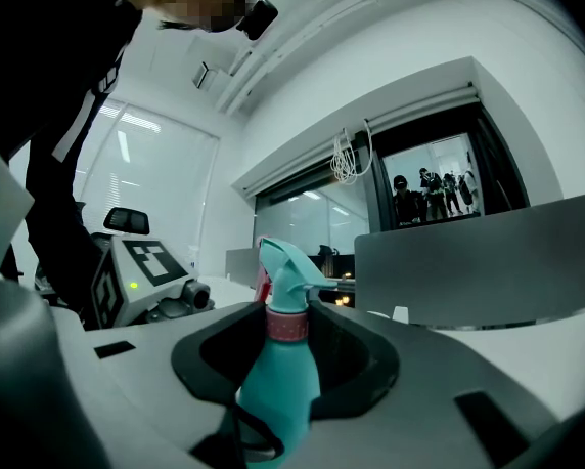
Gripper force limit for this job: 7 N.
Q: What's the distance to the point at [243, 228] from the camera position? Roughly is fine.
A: ~67 in
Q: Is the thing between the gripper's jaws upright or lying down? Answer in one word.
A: Upright
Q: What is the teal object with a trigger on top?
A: It is a spray bottle.
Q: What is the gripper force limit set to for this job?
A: 7 N
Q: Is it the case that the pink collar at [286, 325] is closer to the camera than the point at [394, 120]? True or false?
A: true
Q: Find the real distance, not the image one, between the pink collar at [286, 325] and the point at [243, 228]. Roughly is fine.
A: ~68 in
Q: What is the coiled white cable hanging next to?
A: The window
